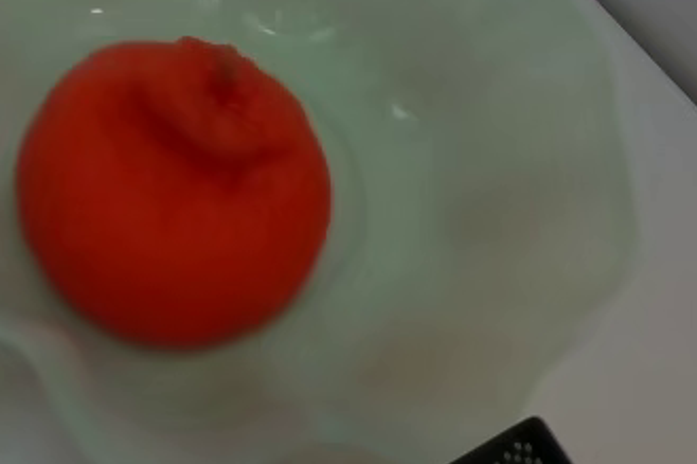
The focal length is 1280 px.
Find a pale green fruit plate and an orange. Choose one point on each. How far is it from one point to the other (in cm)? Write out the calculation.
Pale green fruit plate: pixel (494, 47), depth ≈ 41.0 cm
Orange: pixel (174, 193), depth ≈ 32.6 cm
Offset across the image ≈ 10.4 cm
Depth offset = 41.0 - 32.6 = 8.4 cm
Straight-line distance = √(offset across the image² + depth offset²) = √(10.4² + 8.4²) = 13.4 cm
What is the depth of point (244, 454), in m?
0.296
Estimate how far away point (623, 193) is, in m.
0.387
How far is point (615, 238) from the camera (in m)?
0.386
